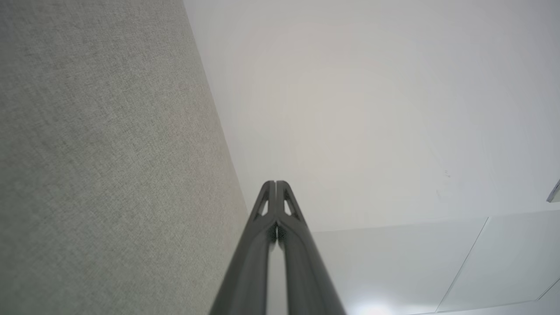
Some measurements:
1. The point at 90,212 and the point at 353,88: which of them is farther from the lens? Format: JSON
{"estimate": "point at 353,88"}
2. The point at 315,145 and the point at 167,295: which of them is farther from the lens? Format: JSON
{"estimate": "point at 315,145"}
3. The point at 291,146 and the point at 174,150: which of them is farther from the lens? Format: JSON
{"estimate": "point at 291,146"}
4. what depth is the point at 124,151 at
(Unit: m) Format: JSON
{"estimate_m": 0.172}
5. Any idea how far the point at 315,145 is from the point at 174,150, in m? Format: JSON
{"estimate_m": 0.450}
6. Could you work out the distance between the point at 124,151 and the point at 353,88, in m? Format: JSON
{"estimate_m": 0.503}
